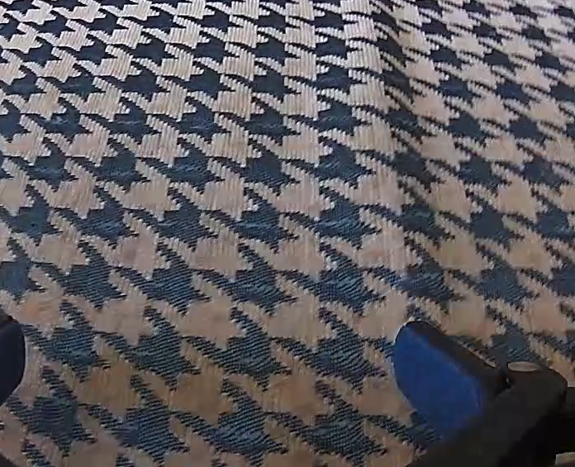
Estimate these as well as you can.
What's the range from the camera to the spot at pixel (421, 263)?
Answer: roughly 0.180 m
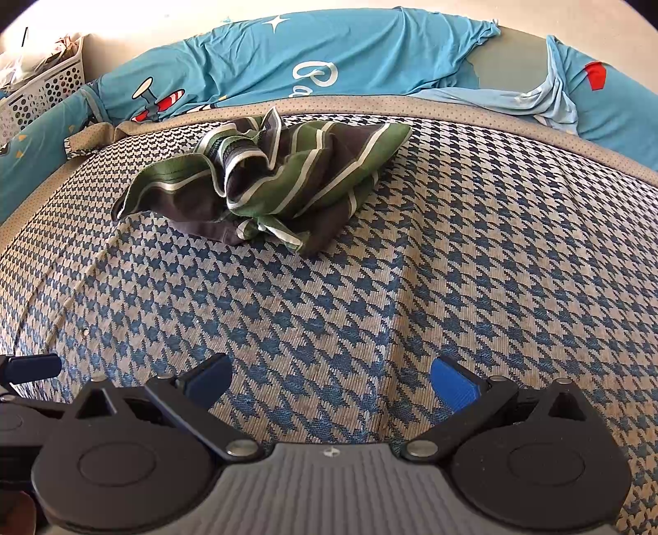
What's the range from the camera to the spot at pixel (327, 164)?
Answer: roughly 0.254 m
